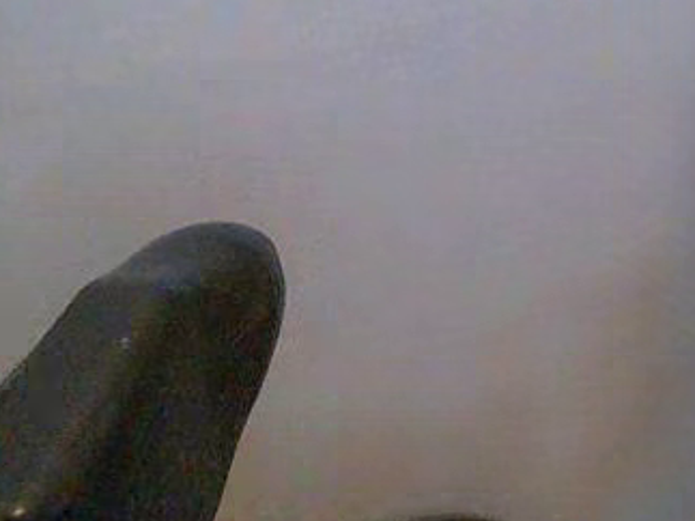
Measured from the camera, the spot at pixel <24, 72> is 0.494 m away.
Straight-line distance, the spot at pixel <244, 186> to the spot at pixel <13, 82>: 0.136 m.
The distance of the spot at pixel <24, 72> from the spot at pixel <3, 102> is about 0.021 m.
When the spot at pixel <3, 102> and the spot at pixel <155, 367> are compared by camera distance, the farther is the spot at pixel <3, 102>.
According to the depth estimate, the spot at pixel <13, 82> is 0.497 m from the camera.
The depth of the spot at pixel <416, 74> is 0.529 m.
